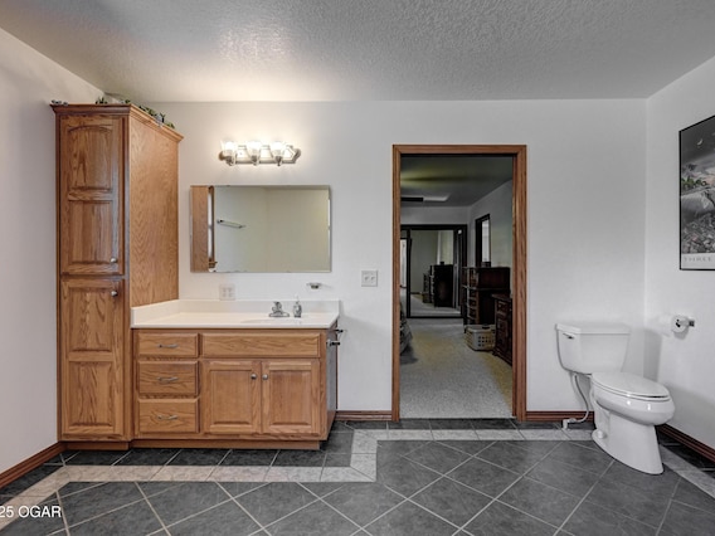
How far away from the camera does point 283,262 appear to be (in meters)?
2.80

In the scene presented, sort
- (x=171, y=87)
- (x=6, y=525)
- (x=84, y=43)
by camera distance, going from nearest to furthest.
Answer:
(x=6, y=525) < (x=84, y=43) < (x=171, y=87)

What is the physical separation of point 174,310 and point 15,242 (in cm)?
95

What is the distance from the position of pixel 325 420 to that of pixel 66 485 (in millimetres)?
1410

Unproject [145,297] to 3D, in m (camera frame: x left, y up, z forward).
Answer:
(1.38, -0.19, 2.44)

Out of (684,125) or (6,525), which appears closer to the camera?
(6,525)

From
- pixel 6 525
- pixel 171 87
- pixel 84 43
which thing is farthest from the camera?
pixel 171 87

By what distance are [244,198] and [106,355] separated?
137cm

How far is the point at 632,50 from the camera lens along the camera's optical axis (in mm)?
2056

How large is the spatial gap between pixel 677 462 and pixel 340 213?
2.67 m

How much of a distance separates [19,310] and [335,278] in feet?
6.07

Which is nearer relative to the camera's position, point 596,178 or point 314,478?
point 314,478

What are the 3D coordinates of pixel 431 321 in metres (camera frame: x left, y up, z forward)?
(-1.55, -1.12, 7.57)

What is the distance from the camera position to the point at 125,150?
229 centimetres

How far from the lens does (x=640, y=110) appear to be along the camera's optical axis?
265 centimetres

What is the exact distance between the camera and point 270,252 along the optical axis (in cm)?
281

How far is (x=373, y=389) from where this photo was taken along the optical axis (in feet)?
9.06

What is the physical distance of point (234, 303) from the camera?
2773 millimetres

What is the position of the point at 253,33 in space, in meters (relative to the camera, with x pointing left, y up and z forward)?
(0.55, 1.26, 1.98)

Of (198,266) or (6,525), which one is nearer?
(6,525)

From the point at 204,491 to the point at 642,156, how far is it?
3.62m

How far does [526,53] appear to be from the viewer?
6.91 feet

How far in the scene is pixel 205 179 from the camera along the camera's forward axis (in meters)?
2.82
